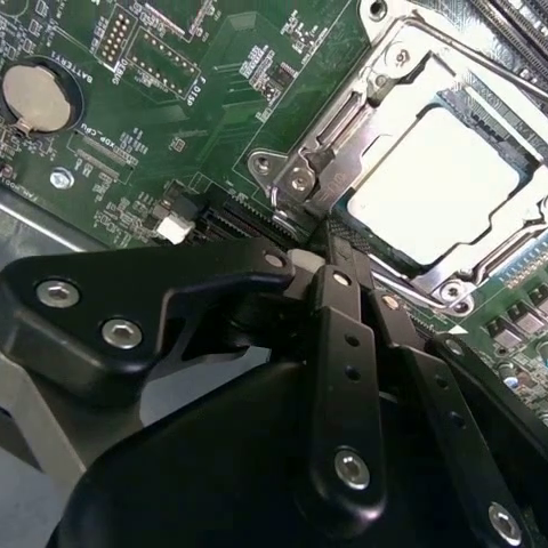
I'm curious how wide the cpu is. The cpu is approximately 0.044 m in width.
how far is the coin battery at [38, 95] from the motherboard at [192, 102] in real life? As the crow flies, the motherboard to the coin battery is 0.046 m.
